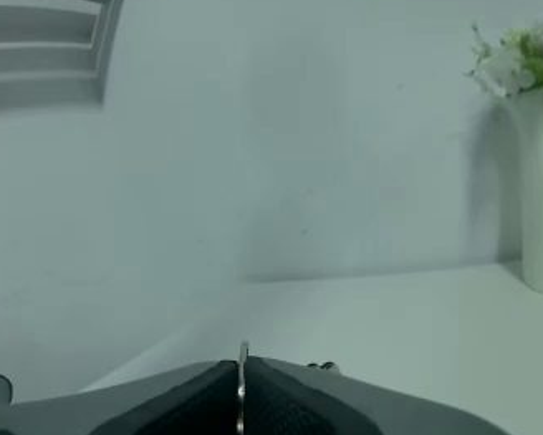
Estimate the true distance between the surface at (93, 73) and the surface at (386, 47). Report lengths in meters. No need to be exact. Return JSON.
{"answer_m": 1.19}
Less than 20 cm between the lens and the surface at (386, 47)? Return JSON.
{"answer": false}
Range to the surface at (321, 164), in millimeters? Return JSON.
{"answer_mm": 477}
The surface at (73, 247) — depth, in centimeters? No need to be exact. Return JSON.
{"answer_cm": 74}
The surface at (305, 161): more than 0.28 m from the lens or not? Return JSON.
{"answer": true}
